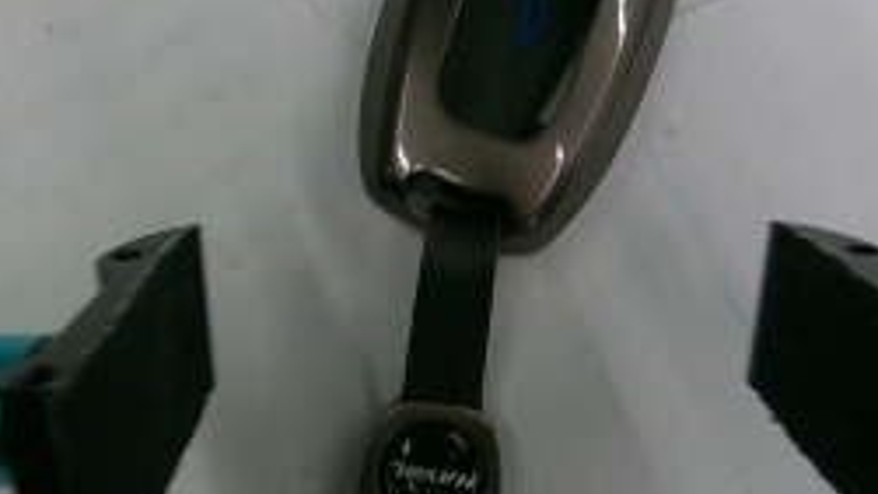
* **the black fabric strap estimated length (cm):** 3
* **the black fabric strap width across (cm):** 1
